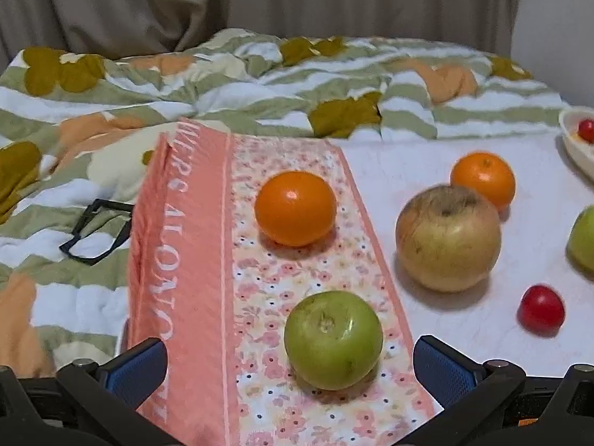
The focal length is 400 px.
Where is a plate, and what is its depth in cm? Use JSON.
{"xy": [583, 155], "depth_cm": 32.8}
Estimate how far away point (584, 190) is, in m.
0.335
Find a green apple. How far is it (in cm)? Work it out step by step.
Position in the image: (332, 332)
Endpoints: (308, 296), (357, 381)
Size in pixels = √((357 − 308)² + (381 − 296)²) = 98 px
Real size ≈ 5.1 cm
Depth = focal length × real size ÷ size in pixels = 400 × 5.1 ÷ 98 = 20.8 cm
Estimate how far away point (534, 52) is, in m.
1.110
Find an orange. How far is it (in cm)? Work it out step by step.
Position in the image: (294, 205)
Endpoints: (254, 209), (335, 209)
Size in pixels = 335 − 254 = 81 px
Real size ≈ 5.8 cm
Depth = focal length × real size ÷ size in pixels = 400 × 5.8 ÷ 81 = 28.6 cm
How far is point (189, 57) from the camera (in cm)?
100.3
